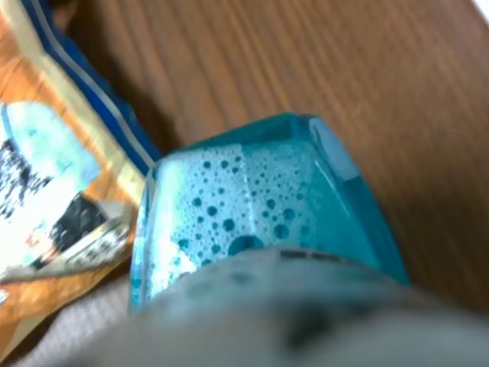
- the packet target offset from the fingertips: Left by 92 millimeters; up by 25 millimeters; forward by 63 millimeters.
